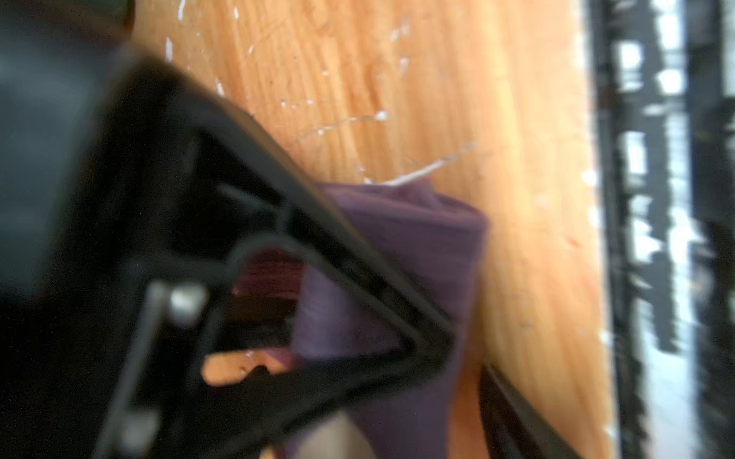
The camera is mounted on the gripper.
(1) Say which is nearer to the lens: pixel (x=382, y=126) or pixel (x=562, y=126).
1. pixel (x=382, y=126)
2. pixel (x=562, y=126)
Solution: 2. pixel (x=562, y=126)
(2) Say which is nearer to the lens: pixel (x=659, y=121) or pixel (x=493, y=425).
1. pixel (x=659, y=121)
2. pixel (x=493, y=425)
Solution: 1. pixel (x=659, y=121)
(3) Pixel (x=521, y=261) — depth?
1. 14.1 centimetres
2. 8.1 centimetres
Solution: 2. 8.1 centimetres
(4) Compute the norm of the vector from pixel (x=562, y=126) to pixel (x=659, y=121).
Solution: 2.0 centimetres
